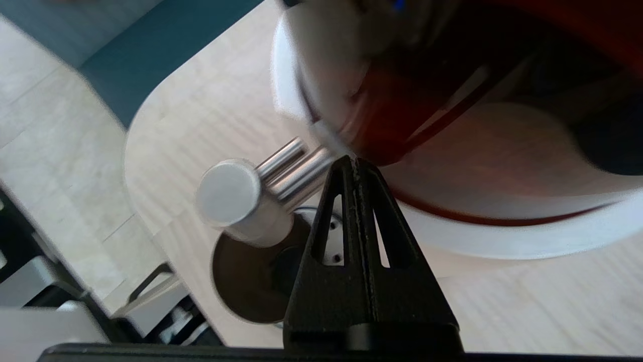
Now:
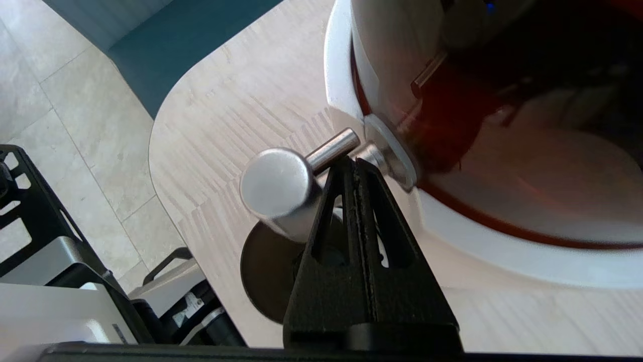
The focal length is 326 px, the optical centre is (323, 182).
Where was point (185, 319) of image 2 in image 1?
[173, 334]
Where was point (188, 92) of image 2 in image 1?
[159, 105]
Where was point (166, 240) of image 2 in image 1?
[150, 256]
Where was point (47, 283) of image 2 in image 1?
[25, 305]
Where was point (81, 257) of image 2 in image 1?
[59, 278]
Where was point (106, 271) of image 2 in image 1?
[84, 291]
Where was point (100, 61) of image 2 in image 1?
[73, 79]
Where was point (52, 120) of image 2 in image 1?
[25, 142]
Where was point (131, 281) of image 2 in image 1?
[116, 300]
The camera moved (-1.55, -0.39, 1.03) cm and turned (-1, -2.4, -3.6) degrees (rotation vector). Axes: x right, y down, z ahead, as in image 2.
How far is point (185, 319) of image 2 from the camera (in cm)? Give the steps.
Match in image 1: (173, 334)
Lens distortion: small
With the camera's turn undone = (173, 334) rotated by (1, 2.4, 3.6) degrees = (182, 315)
Shift in y = 315 - 319 = -4 px, too small to triangulate
Estimated depth ~ 89.3 cm
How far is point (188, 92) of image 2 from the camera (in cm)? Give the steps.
Match in image 1: (159, 105)
Lens distortion: small
With the camera's turn undone = (159, 105) rotated by (1, 2.4, 3.6) degrees = (180, 91)
Shift in x = 180 - 188 = -8 px, too small to triangulate
Estimated depth ~ 45.7 cm
